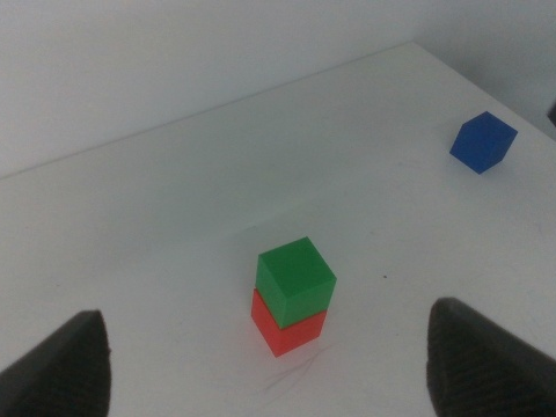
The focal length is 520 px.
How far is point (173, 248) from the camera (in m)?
0.602
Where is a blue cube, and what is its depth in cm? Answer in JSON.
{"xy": [485, 134], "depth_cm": 65.9}
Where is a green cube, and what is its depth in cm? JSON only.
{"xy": [295, 278], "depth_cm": 44.1}
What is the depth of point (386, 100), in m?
0.807
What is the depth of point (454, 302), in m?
0.113
